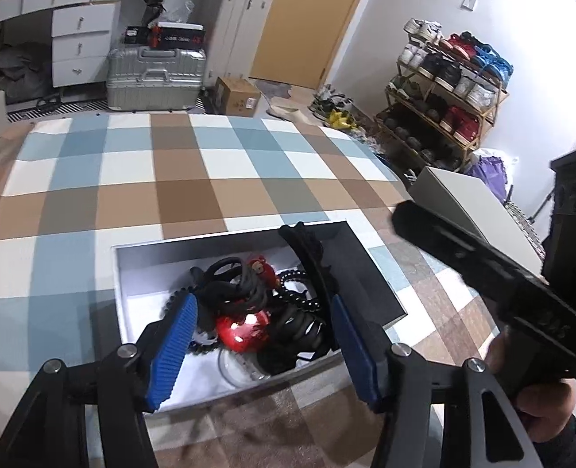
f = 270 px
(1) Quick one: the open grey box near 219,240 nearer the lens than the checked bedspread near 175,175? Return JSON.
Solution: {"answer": true}
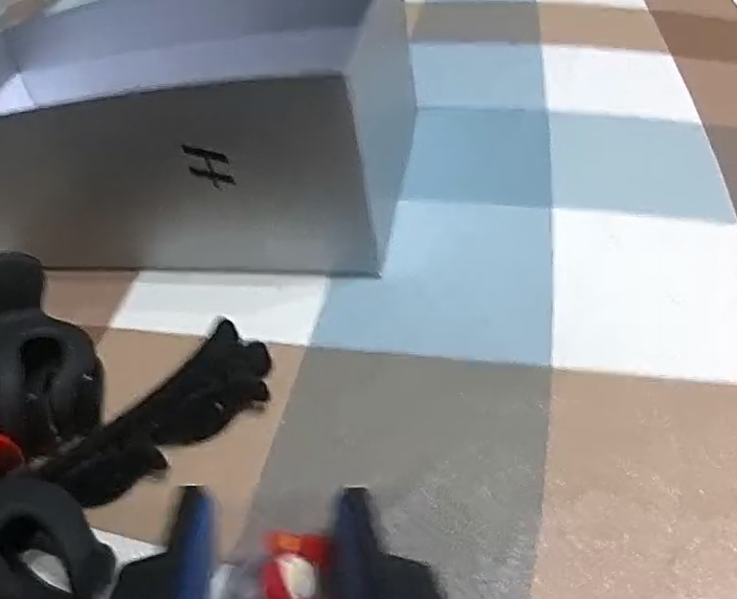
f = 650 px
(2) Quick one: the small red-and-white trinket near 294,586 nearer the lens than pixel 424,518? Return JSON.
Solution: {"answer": true}
